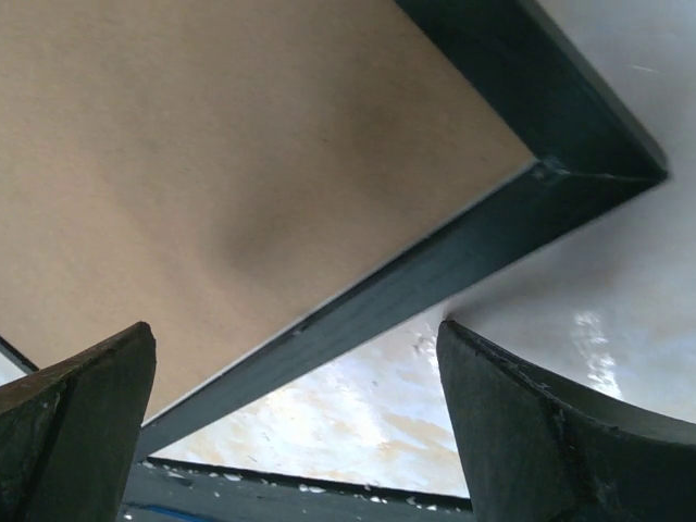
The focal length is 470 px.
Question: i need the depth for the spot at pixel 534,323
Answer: 139 millimetres

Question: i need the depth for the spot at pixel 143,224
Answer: 177 millimetres

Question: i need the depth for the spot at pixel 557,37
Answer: 96 millimetres

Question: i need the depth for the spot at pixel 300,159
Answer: 134 millimetres

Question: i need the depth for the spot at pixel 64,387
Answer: 87 millimetres

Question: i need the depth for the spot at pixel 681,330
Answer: 124 millimetres

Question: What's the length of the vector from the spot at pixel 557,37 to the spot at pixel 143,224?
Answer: 149 millimetres

